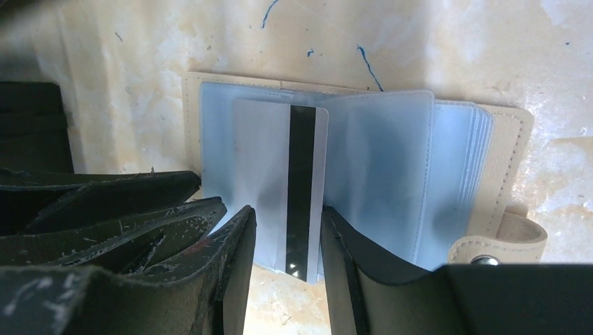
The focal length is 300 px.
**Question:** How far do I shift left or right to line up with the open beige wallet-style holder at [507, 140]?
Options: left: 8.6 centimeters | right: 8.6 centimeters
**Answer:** right: 8.6 centimeters

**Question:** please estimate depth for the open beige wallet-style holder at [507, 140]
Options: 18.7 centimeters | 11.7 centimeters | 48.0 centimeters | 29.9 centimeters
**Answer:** 11.7 centimeters

